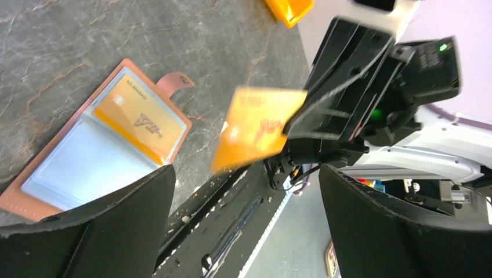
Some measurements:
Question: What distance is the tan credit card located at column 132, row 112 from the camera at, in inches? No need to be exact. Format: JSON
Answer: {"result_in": 10}

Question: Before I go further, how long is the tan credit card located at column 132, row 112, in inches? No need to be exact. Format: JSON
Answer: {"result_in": 3}

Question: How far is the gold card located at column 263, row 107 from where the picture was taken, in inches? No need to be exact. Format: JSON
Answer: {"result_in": 6}

